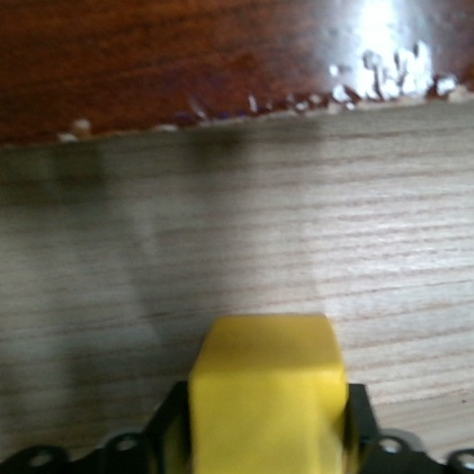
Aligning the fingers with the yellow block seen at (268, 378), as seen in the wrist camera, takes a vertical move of 1.0 inches up.
